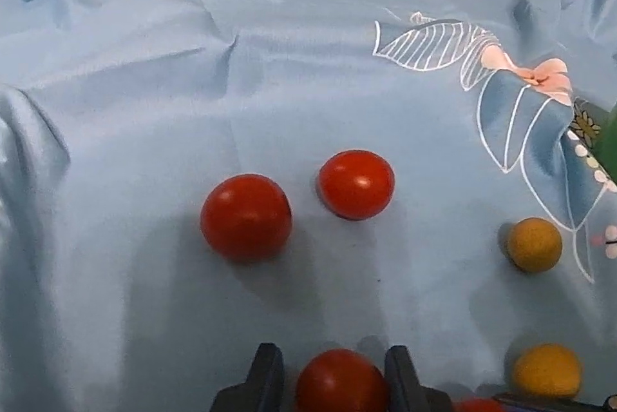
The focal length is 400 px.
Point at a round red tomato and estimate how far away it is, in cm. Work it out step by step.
Position in the image: (246, 216)
Edge pixels: (200, 218), (291, 218)
Apparent span = 291 - 200 = 91 px
True span ≈ 3.1 cm
Distance from the camera = focal length * true span / apparent span = 400 * 3.1 / 91 = 13.6 cm
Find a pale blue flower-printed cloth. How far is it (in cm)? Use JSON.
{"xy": [28, 294], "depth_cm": 10.3}
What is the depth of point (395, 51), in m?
0.210
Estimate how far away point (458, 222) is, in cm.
17.8
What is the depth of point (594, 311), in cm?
16.7
